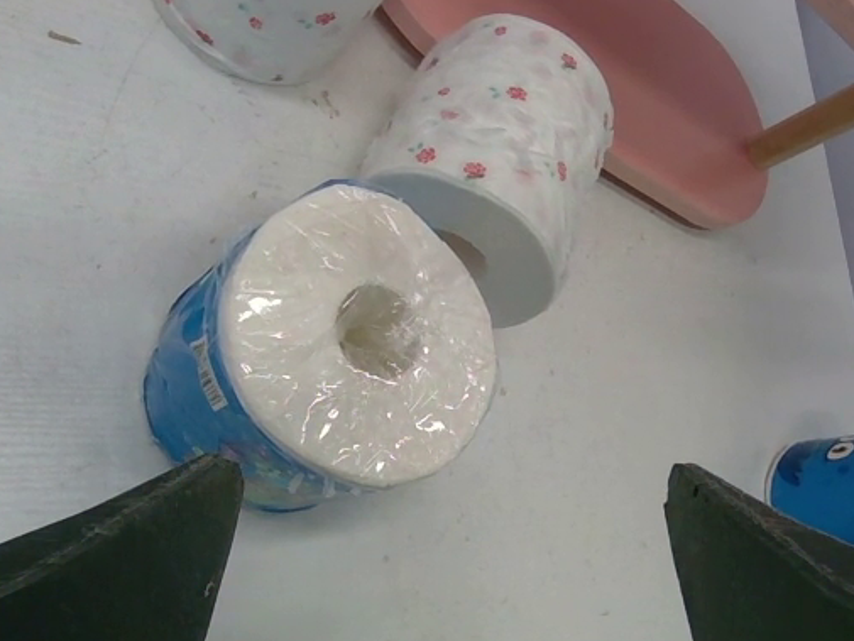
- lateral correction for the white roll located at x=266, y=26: Left
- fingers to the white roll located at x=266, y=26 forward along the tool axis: 254 millimetres
